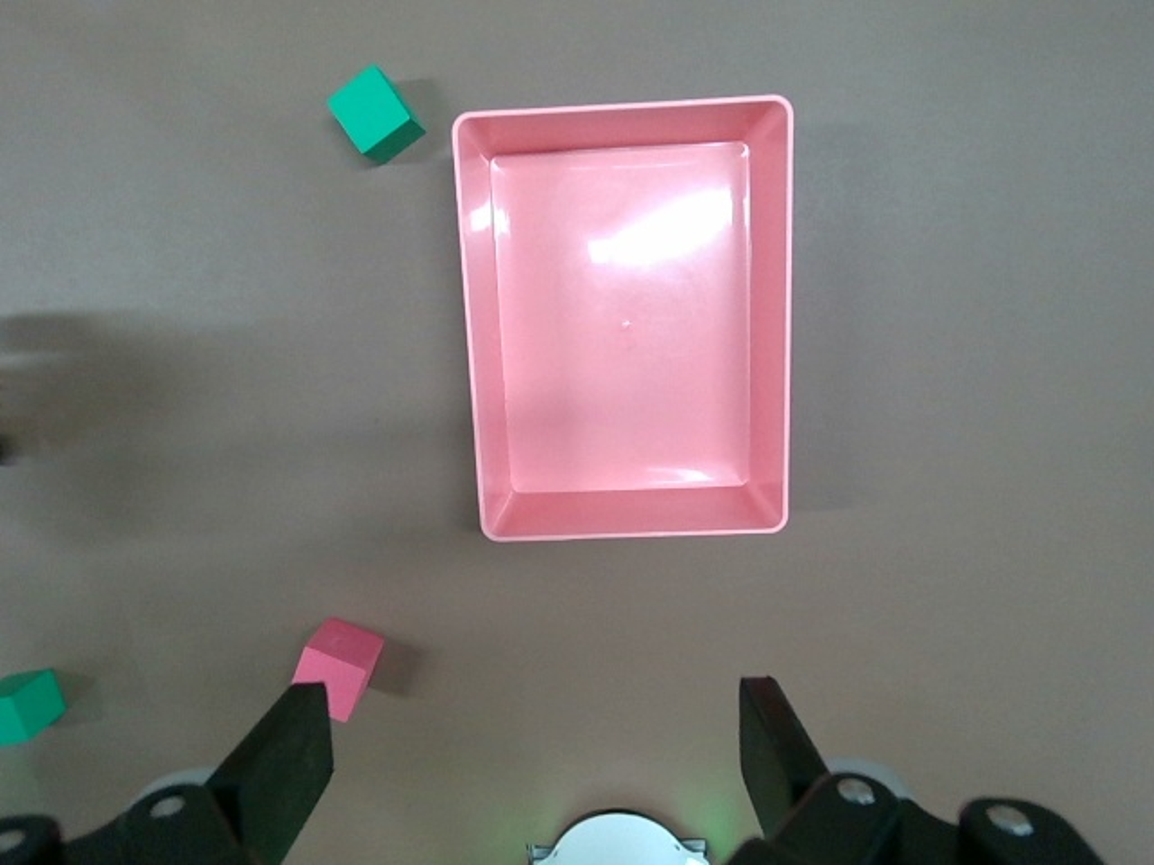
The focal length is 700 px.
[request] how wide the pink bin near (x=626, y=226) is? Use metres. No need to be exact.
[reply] approximately 0.25 m
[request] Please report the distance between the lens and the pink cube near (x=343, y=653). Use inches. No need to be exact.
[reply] approximately 26 in
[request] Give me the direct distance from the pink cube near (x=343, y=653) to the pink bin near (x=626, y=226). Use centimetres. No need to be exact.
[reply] approximately 47 cm
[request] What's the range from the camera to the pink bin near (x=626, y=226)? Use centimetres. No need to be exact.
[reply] approximately 60 cm
